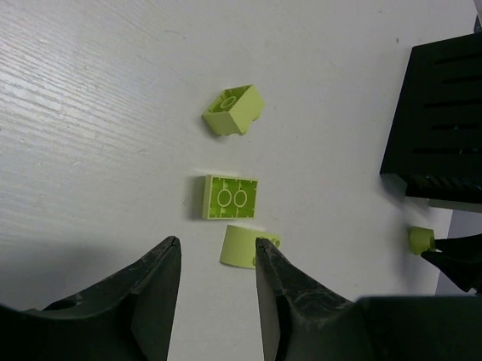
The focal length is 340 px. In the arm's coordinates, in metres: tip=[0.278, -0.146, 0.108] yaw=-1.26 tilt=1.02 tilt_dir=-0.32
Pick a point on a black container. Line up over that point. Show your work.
Black container: at (446, 148)
Going straight down, the gripper lands at: (121, 219)
Gap right in the image ≈ 0.372 m
Gap up in the image ≈ 0.055 m
Image right, in the arm's axes = (cos(yaw), sin(yaw)) = (cos(-1.26), sin(-1.26)) = (0.306, -0.952)
Image up, in the arm's axes = (-sin(yaw), cos(yaw)) = (0.952, 0.306)
Move = gap right * image right + gap up * image up = 0.372 * (0.306, -0.952) + 0.055 * (0.952, 0.306) = (0.166, -0.337) m
Target = tip + move = (0.278, -0.146) + (0.166, -0.337) = (0.444, -0.483) m
Length of the move = sqrt(0.166^2 + (-0.337)^2) = 0.376 m
Lined up before the move (within 0.02 m)? 0.376 >= 0.02, so no
